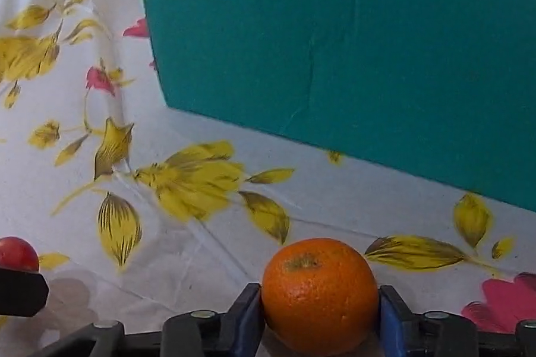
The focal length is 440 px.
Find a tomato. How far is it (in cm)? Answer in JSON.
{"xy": [12, 253], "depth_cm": 14.3}
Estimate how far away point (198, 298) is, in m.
0.173
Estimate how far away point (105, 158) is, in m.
0.232
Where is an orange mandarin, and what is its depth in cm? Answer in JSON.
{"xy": [319, 304], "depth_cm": 11.4}
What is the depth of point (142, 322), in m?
0.164
